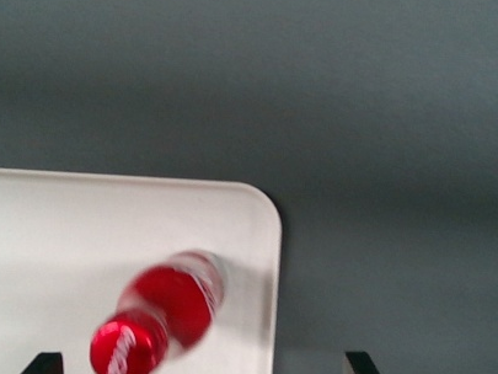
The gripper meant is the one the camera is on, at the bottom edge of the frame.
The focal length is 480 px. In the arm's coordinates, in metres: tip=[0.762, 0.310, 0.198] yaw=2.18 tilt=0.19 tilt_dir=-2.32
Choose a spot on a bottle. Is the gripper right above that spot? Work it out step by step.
Bottle: pixel (161, 320)
Where the gripper would land: (228, 283)
Gap right in the picture: about -0.025 m
Gap up in the picture: about 0.001 m
Picture right, in the arm's axes = (cos(yaw), sin(yaw)) = (cos(2.18), sin(2.18)) = (-0.572, 0.820)
Picture up, in the arm's axes = (-sin(yaw), cos(yaw)) = (-0.820, -0.572)
Move = gap right * picture right + gap up * picture up = -0.025 * (-0.572, 0.820) + 0.001 * (-0.820, -0.572) = (0.013, -0.021) m
Goal = tip + move = (0.762, 0.310) + (0.013, -0.021) = (0.775, 0.289) m
Length of the move = sqrt(0.013^2 + (-0.021)^2) = 0.025 m
Lined up (within 0.02 m)? 0.025 >= 0.02, so no
